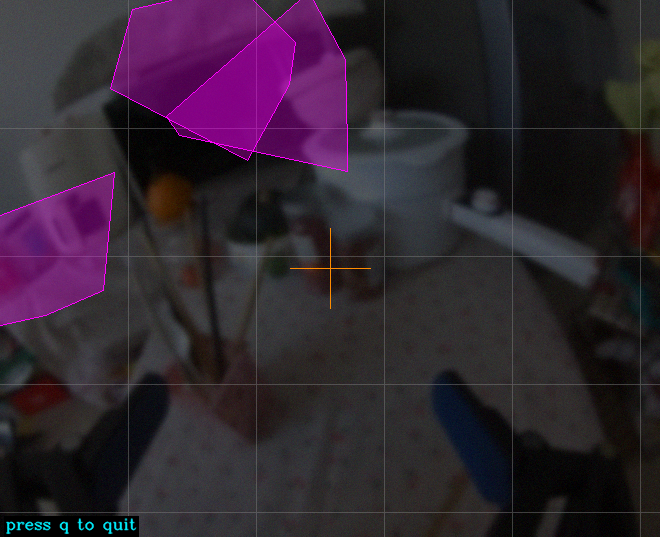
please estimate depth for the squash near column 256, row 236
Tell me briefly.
That's 18.4 in.
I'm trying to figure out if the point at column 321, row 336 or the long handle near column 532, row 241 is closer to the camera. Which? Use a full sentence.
The nearer one is the long handle near column 532, row 241.
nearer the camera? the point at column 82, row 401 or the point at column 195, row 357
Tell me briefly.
Looks like the point at column 195, row 357.
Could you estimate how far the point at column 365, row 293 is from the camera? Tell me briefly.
Maybe 16.4 in.
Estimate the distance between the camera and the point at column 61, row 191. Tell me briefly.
Around 18.2 in.
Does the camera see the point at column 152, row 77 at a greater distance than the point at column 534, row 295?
Yes
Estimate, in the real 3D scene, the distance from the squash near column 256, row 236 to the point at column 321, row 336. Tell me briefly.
Estimated: 7.3 in.
